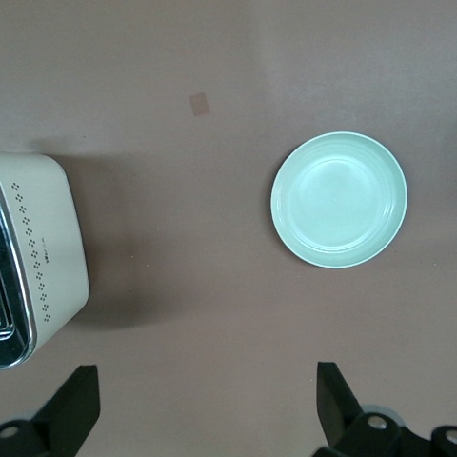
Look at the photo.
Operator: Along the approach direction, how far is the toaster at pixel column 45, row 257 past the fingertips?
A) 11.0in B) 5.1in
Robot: A
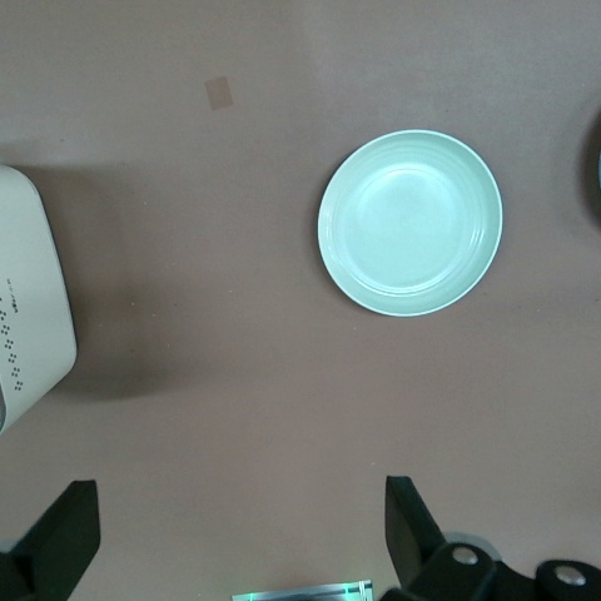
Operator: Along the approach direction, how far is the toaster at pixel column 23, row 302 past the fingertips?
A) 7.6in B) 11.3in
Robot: B
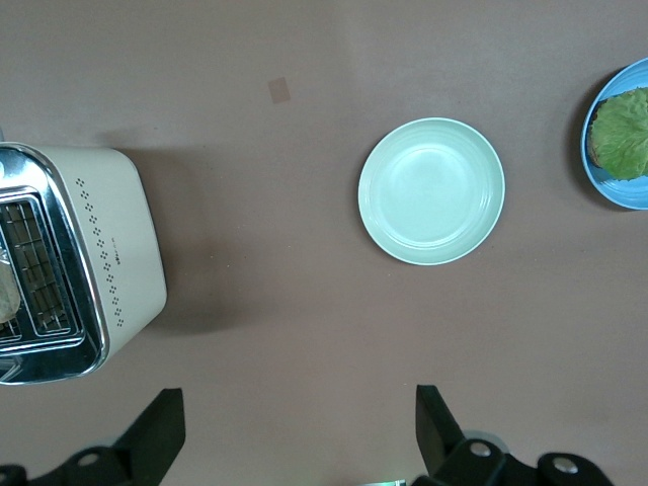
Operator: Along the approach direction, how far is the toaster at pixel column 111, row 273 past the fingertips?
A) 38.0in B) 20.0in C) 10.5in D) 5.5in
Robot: C
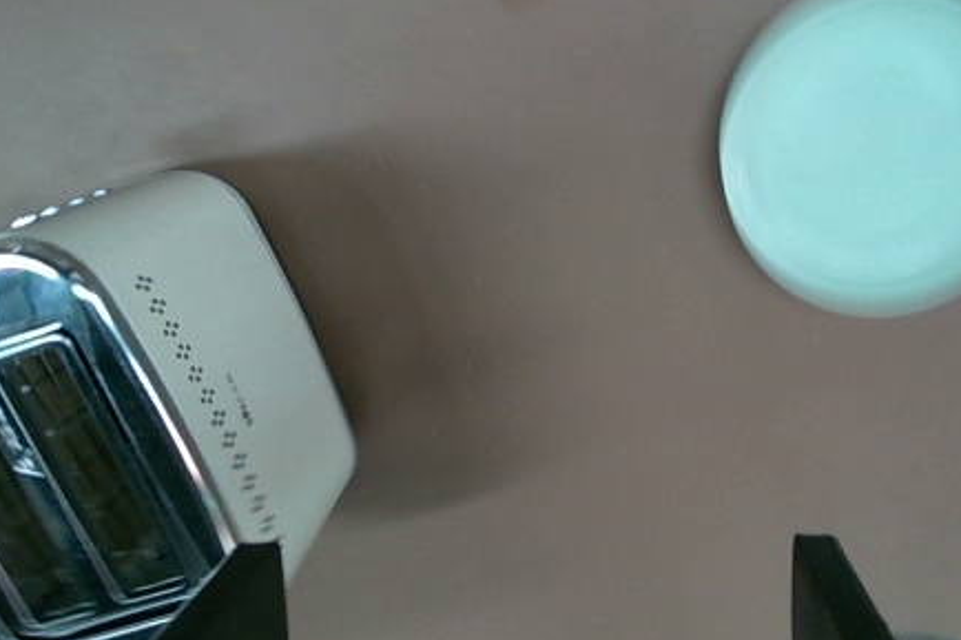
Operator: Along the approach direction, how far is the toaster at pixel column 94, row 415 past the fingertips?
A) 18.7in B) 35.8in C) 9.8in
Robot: C
